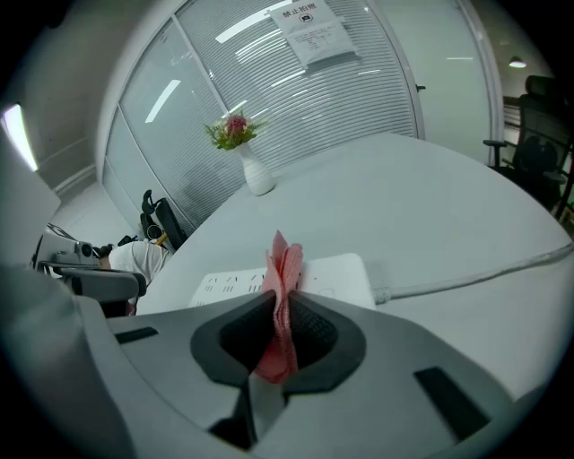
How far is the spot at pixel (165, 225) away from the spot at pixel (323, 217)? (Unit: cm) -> 139.6 centimeters
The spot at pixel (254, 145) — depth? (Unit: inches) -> 32.4 inches
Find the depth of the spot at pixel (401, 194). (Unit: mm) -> 189 millimeters
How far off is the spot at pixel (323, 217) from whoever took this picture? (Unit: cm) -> 23.9 centimeters
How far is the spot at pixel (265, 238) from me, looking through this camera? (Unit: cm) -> 26.6 centimeters
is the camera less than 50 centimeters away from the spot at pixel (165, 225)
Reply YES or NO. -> NO
